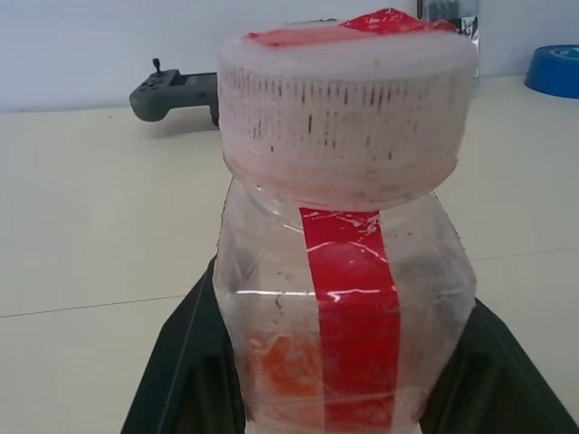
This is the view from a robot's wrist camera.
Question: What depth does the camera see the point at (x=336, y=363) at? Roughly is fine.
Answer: It's about 2in away.

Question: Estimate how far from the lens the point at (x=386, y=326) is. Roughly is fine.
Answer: Depth: 2in.

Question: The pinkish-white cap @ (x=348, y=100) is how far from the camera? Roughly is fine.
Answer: The camera is 2in from the pinkish-white cap @ (x=348, y=100).

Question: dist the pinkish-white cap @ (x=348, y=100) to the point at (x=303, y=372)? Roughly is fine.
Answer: My estimate is 2in.

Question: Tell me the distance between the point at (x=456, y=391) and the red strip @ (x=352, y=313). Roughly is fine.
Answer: About 1in.

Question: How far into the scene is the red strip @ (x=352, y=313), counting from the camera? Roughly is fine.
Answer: The camera is 2in from the red strip @ (x=352, y=313).

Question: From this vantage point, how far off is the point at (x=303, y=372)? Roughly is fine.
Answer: I'd say 2in.

